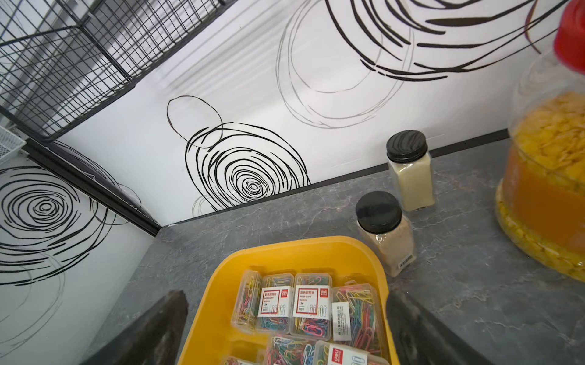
From the viewpoint of this photo, the spot at pixel (503, 243) is 0.225 m away.
From the viewpoint of this photo, the spot at pixel (432, 331) is 0.067 m away.
From the viewpoint of this photo, the spot at pixel (284, 55) is 0.314 m away.
From the viewpoint of this photo, the spot at pixel (129, 329) is 0.070 m away.
From the viewpoint of this photo, the spot at pixel (522, 131) is 0.166 m away.
From the viewpoint of this photo, the spot at pixel (168, 304) is 0.083 m away.
In camera coordinates, the spot at pixel (186, 165) has a depth of 0.520 m.
